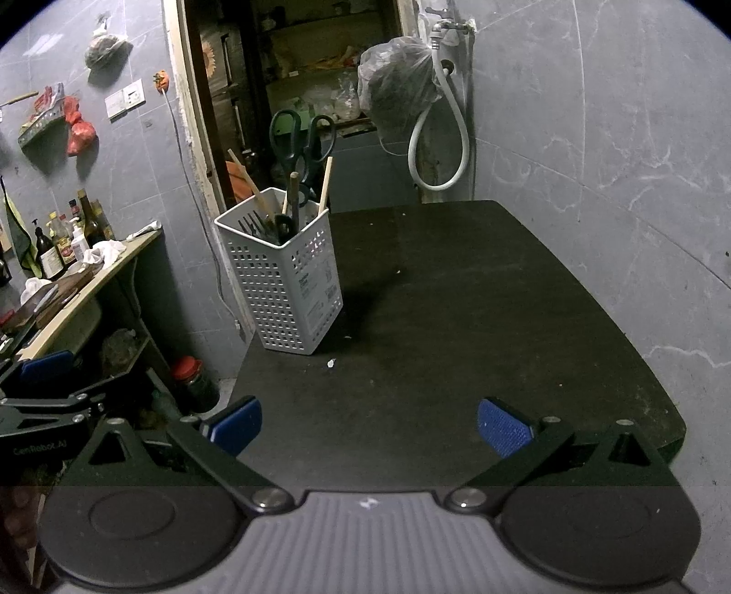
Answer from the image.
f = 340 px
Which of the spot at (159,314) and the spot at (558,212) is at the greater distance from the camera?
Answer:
the spot at (159,314)
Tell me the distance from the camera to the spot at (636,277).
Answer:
approximately 306 millimeters
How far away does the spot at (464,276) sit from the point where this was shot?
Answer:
approximately 494 millimeters
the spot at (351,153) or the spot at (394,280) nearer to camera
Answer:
the spot at (394,280)
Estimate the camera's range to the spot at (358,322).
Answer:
approximately 434 millimeters
